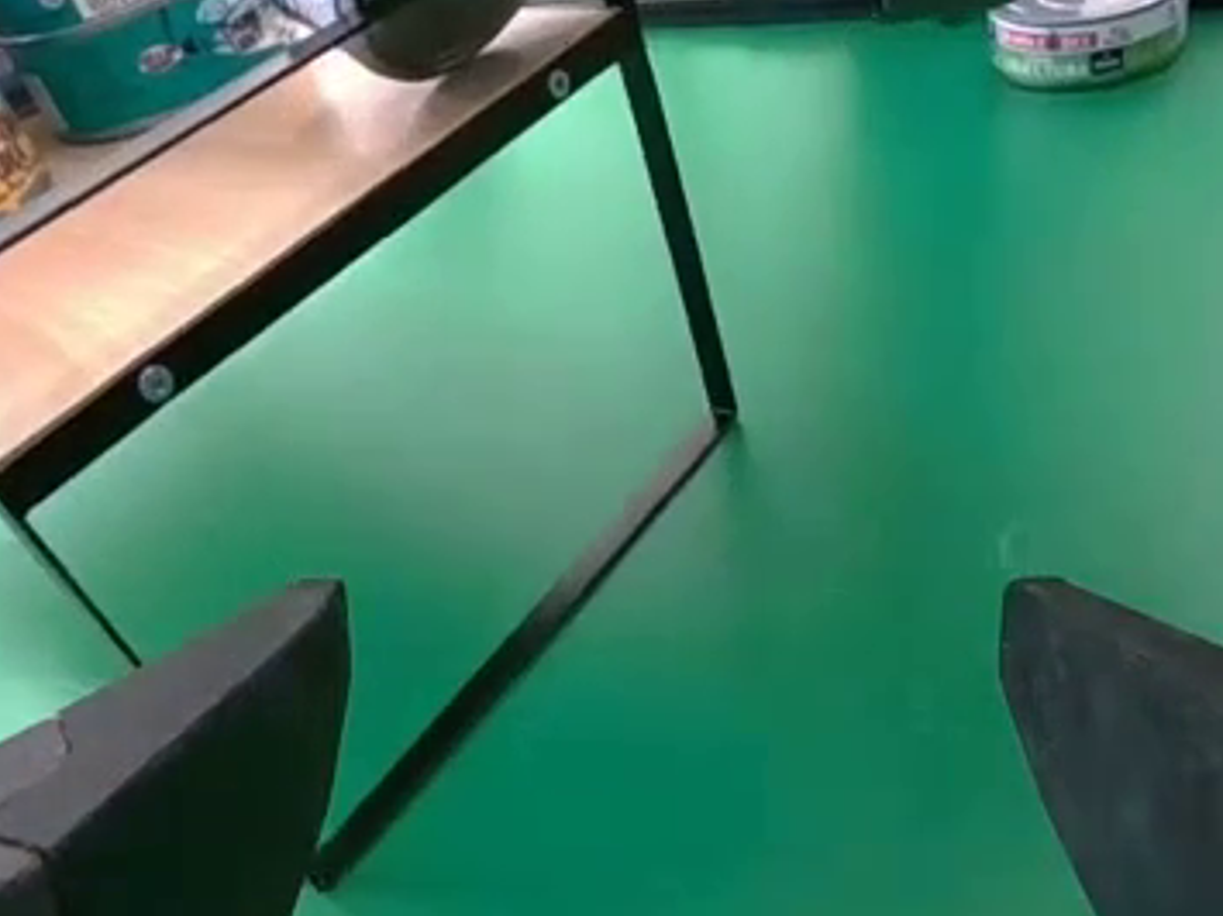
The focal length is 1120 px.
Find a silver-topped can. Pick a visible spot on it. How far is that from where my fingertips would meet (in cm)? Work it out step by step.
Where the fingertips would meet: pixel (681, 623), depth ≈ 11.0 cm
Silver-topped can: pixel (1093, 25), depth ≈ 47.4 cm
Ahead = object depth − fingertip depth = 47.4 − 11.0 = 36.4 cm
Right of the fingertips ≈ 21.0 cm
Down from the fingertips ≈ -19.1 cm
Distance = √(ahead² + right² + down²) = √(36.4² + 21.0² + (-19.1)²) = 46.2 cm
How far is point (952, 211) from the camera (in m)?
0.45
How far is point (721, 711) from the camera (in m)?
0.29
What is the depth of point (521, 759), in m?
0.30
